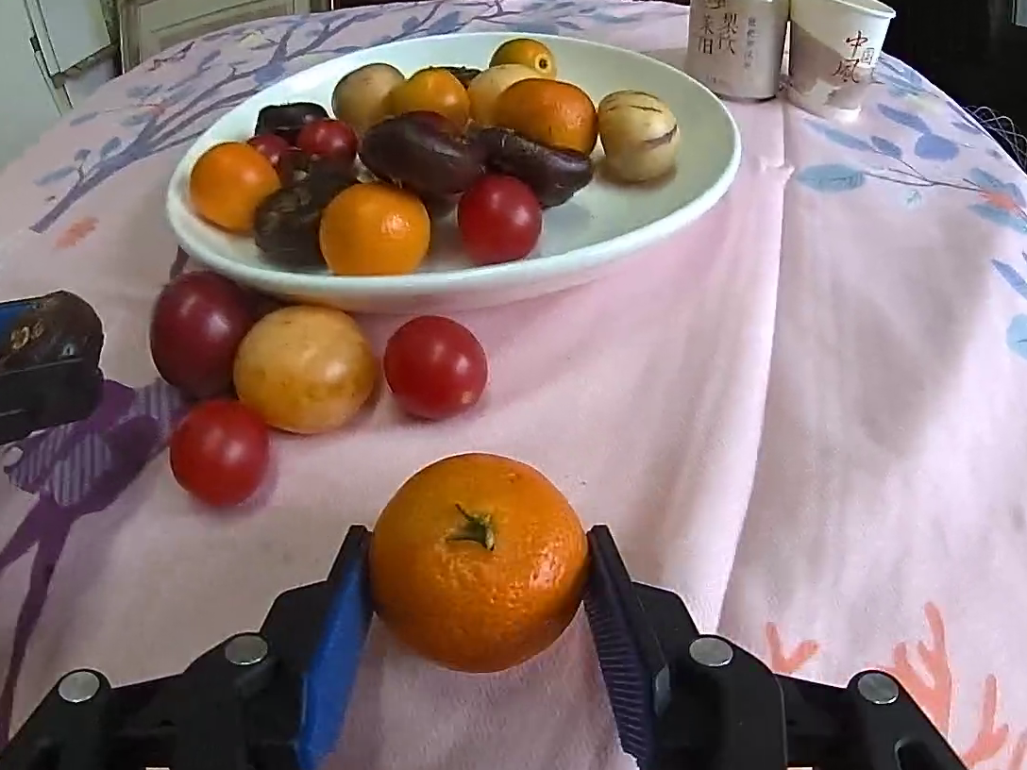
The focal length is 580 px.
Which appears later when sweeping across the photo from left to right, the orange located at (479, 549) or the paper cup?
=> the paper cup
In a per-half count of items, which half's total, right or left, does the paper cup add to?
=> right
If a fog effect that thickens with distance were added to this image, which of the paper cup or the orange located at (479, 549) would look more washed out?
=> the paper cup
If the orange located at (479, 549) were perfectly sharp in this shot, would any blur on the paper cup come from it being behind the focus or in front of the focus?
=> behind the focus
